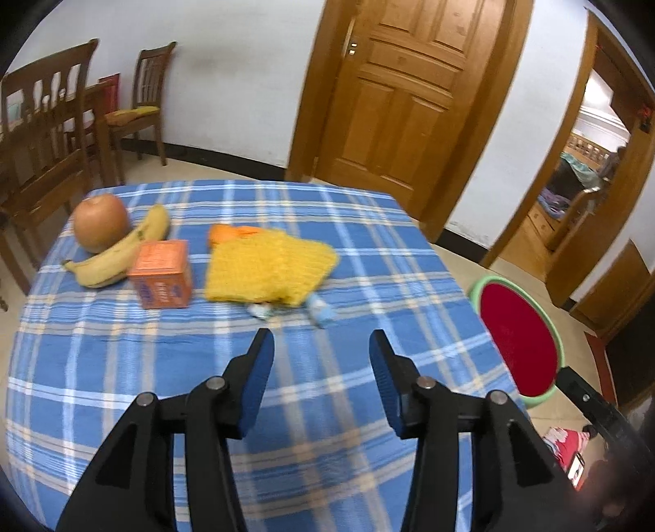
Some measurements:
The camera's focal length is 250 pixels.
Less than 280mm between the lens and point (x=242, y=276)?
[a] Yes
[b] No
-> a
Along the viewing direction, how far away is the orange box at (x=162, y=274)?
[a] 299mm
[b] 167mm
-> b
How far back from the lens is point (x=407, y=147)?
[a] 1308mm
[b] 4153mm
[c] 2331mm
-> a
Depth estimate for point (x=216, y=185), please.
[a] 686mm
[b] 345mm
-> b
Let me know the depth of the yellow banana at (x=119, y=258).
[a] 105mm
[b] 62mm
[c] 303mm
[d] 179mm
-> d
